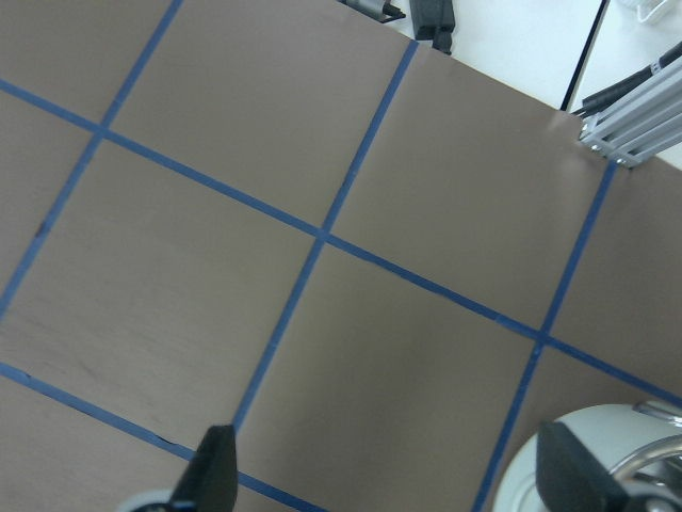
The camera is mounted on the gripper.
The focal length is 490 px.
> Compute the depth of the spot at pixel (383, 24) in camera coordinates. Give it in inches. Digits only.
20.8
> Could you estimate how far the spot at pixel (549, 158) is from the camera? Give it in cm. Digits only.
52.6
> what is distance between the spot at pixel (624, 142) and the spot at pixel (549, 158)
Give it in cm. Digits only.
7.2
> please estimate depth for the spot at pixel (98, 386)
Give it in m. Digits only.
0.444
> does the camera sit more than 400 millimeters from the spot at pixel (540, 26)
Yes.
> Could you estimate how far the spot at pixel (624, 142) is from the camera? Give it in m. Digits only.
0.500
